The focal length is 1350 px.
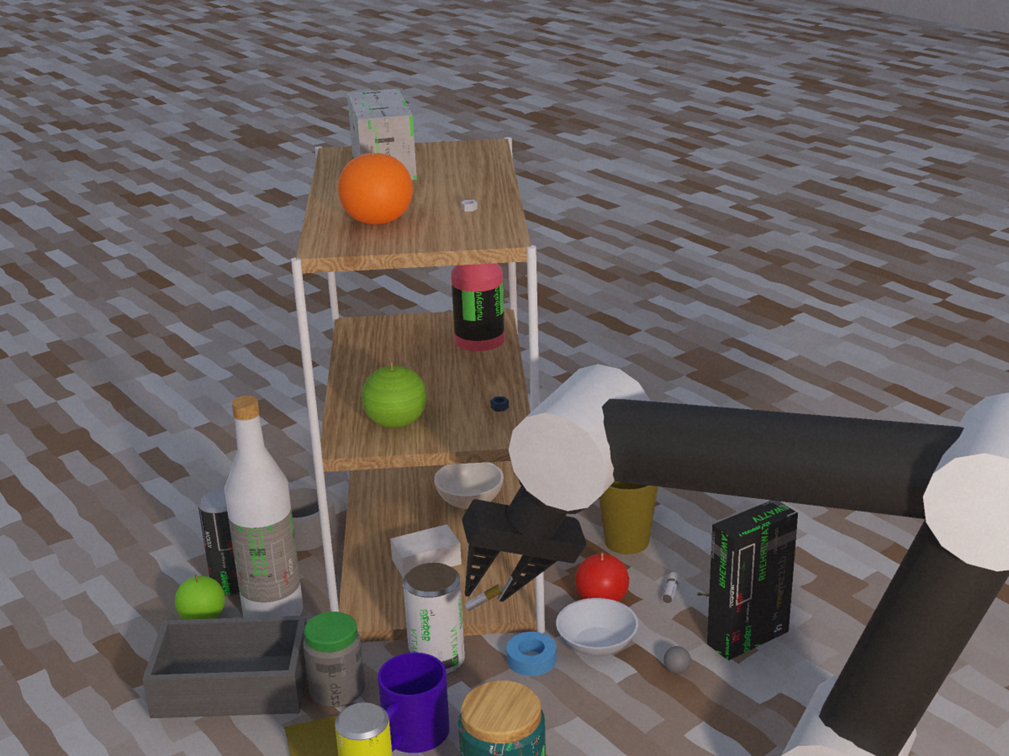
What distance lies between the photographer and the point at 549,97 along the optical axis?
381.9 centimetres

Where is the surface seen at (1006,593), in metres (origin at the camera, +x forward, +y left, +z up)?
(1.694, -0.632, -0.271)

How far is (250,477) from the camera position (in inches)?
62.66

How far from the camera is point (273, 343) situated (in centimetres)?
242.1

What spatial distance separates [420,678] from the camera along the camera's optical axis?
4.970 ft

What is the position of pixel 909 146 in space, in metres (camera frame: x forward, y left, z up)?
(3.312, -0.996, 0.570)

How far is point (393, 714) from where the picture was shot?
1433 mm

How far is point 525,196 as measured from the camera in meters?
3.07

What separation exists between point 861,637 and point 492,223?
1.947 feet

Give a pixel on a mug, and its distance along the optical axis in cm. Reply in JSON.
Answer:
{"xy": [417, 712], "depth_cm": 144.8}

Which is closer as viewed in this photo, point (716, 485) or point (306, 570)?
point (716, 485)

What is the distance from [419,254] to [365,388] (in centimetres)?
21.5

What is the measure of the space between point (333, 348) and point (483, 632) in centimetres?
42.8

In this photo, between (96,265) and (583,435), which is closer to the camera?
(583,435)

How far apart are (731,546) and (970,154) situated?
2061mm

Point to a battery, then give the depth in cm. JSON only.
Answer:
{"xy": [670, 587], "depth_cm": 170.4}

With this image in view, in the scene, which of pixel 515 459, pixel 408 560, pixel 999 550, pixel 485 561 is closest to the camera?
pixel 999 550

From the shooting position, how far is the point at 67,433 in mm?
2146

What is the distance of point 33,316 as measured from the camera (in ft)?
8.40
